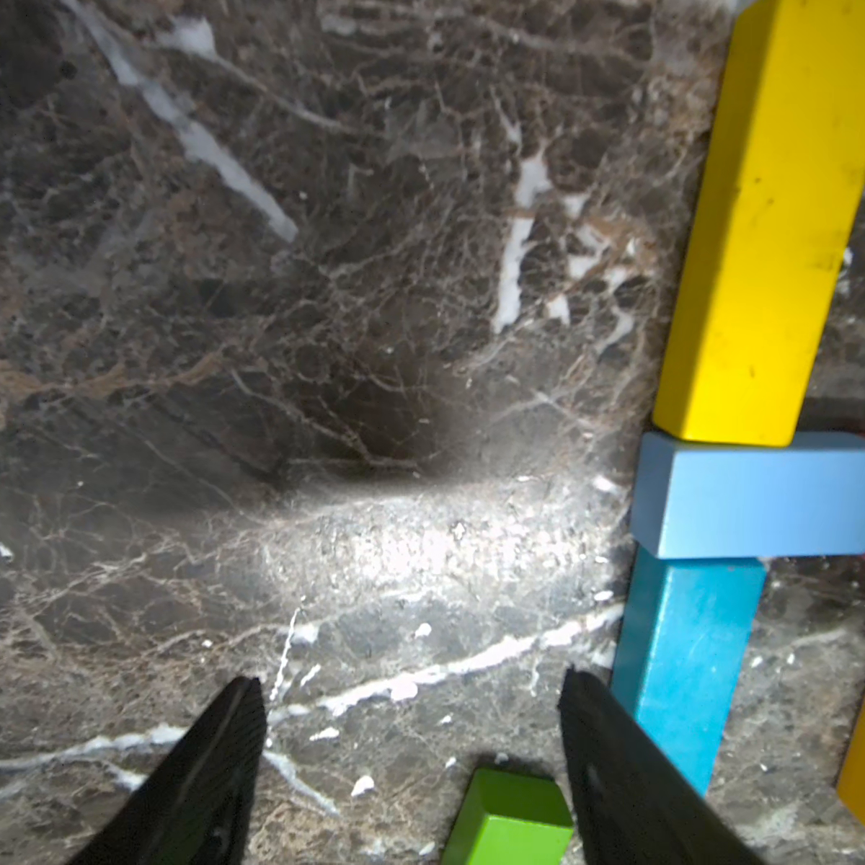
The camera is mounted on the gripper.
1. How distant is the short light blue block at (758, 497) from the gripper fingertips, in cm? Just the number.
9.9
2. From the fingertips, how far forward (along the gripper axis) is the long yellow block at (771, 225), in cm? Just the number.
5.2
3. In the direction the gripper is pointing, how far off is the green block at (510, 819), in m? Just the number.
0.017
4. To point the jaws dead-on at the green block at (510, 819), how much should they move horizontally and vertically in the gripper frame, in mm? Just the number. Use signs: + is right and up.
+32, -78
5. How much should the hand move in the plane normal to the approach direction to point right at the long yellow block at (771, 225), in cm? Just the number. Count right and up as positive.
+8.1, +7.5
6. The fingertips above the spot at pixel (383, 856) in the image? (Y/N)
Y
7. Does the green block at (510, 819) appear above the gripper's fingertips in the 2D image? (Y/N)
N
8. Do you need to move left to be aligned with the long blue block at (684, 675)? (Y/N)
N
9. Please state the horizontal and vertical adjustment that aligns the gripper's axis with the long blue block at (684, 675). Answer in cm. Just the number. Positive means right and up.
+7.9, -3.4
